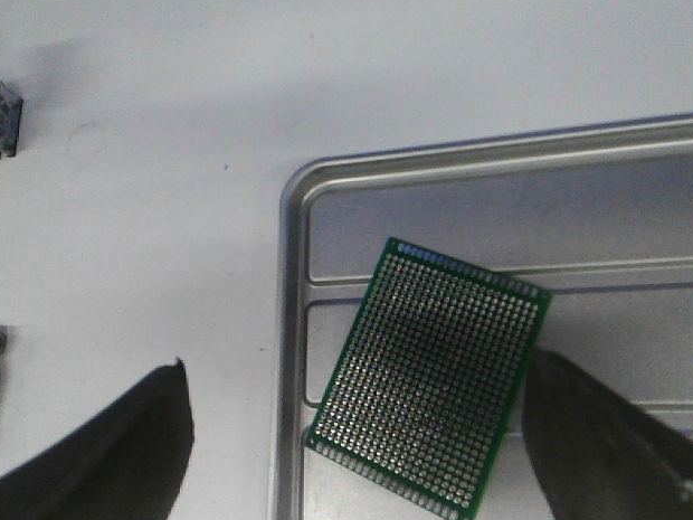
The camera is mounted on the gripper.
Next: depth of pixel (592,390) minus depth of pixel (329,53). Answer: -5.8 in.
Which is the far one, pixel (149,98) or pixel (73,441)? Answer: Pixel (149,98).
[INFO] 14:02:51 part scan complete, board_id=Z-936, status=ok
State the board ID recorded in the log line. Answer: The board ID recorded in the log line is Z-936.
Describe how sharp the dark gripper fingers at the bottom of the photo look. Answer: The gripper fingers look blurry and out of focus.
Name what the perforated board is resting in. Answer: A grey metal tray.
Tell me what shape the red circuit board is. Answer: The circuit board is green, not red, and it is rectangular.
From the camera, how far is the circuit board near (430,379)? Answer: 7.5 in.
